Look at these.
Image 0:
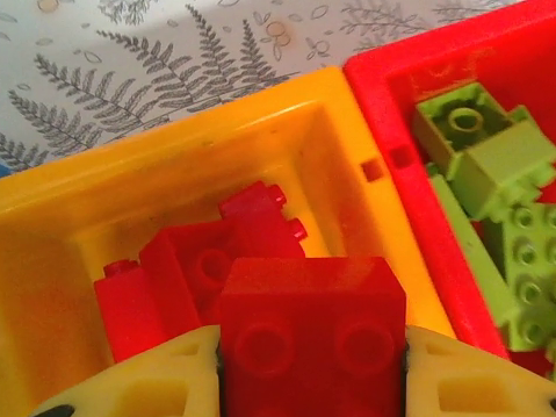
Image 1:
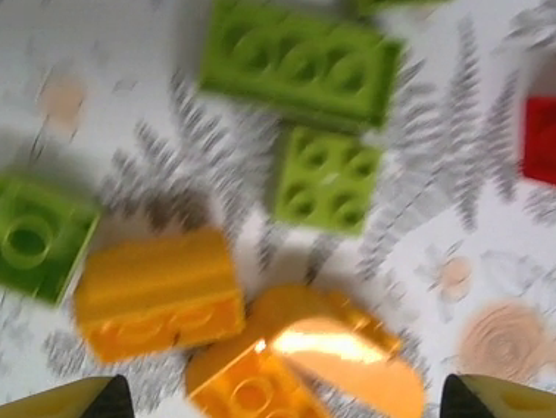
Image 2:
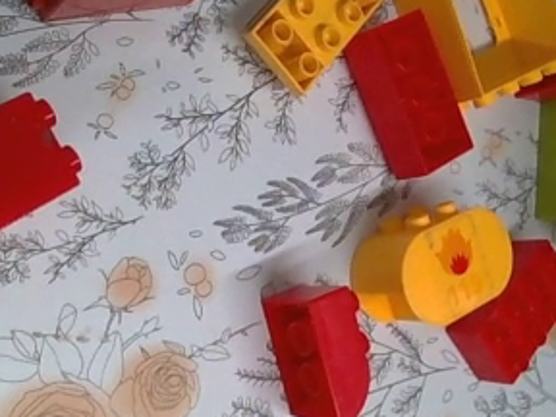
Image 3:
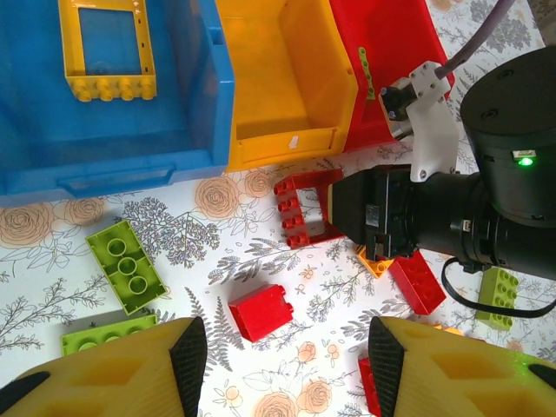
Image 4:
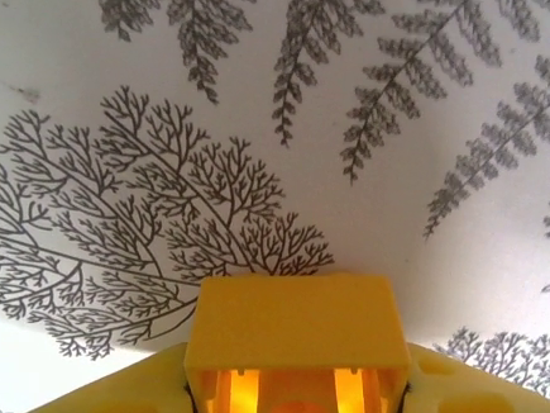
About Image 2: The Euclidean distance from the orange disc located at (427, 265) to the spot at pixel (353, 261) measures 1.3 in.
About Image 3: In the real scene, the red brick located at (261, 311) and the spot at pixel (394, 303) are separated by 6.1 in, point to point.
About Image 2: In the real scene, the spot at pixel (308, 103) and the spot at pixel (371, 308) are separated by 3.5 in, point to point.
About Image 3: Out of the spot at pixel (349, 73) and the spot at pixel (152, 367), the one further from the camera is the spot at pixel (349, 73).
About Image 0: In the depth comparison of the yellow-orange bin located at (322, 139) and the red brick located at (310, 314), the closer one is the red brick.
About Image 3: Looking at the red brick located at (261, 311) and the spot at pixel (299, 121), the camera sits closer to the red brick located at (261, 311).
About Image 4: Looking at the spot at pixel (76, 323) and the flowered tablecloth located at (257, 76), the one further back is the spot at pixel (76, 323).
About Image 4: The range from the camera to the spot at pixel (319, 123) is 3.0 in.
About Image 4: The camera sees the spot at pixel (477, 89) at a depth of 2.8 in.
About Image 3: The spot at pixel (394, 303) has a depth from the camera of 13.7 in.
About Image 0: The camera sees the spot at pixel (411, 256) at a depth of 5.1 in.
